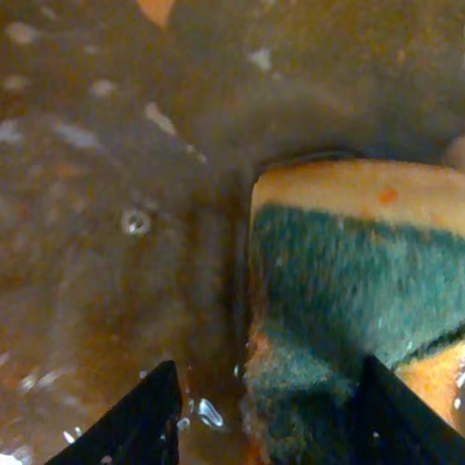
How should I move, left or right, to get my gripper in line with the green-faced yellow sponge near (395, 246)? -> right
